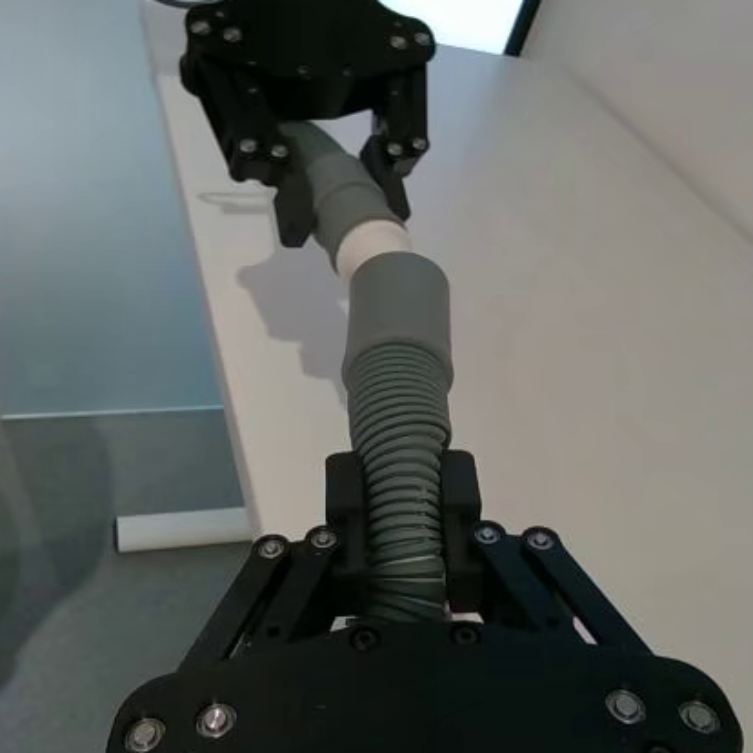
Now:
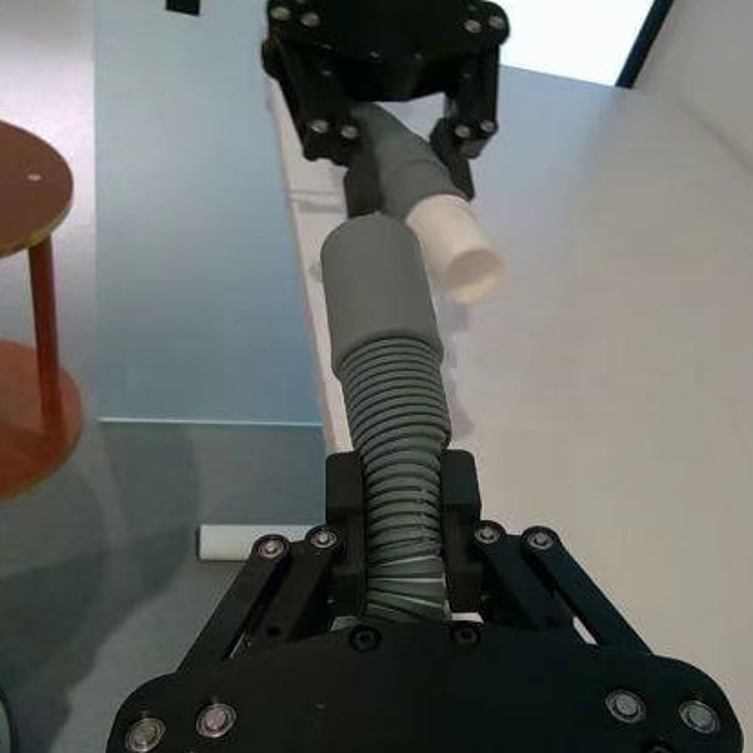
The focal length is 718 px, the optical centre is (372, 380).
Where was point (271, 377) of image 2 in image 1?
[180, 362]
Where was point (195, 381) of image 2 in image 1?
[100, 371]
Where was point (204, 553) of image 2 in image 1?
[123, 546]
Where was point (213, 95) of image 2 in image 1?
[96, 72]
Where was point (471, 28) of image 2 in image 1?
moved
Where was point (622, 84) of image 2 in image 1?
[510, 52]
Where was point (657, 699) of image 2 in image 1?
on the gripper
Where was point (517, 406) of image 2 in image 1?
hidden
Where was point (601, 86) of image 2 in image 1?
[490, 55]
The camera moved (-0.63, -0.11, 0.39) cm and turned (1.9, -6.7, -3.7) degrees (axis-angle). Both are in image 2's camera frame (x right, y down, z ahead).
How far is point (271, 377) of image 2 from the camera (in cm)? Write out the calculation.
In image 1: (180, 362)
Lens distortion: small
Corrected for the turn = (180, 362) rotated by (-1.9, 6.7, 3.7) degrees = (268, 377)
Shift in x = 268 − 271 = -3 px, too small to triangulate
Depth by eye ≈ 129.0 cm
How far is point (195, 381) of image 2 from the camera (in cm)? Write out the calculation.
In image 1: (100, 371)
Lens distortion: small
Corrected for the turn = (100, 371) rotated by (-1.9, 6.7, 3.7) degrees = (193, 380)
Shift in x = 193 − 195 = -2 px, too small to triangulate
Depth by eye ≈ 127.2 cm
